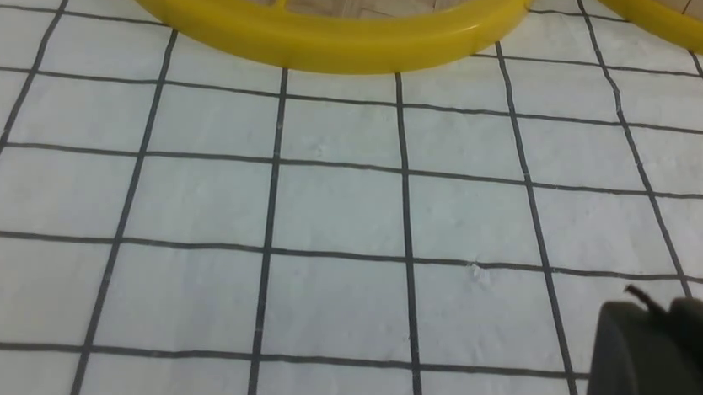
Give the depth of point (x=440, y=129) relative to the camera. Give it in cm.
About 30.3 cm from the camera.
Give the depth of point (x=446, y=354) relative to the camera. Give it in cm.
About 23.5 cm from the camera.
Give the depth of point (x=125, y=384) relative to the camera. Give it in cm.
About 21.6 cm from the camera.
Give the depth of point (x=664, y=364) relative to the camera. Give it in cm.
About 9.7 cm from the camera.
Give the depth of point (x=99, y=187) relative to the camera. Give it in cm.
About 26.2 cm from the camera.
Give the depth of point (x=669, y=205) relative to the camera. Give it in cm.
About 29.0 cm from the camera.
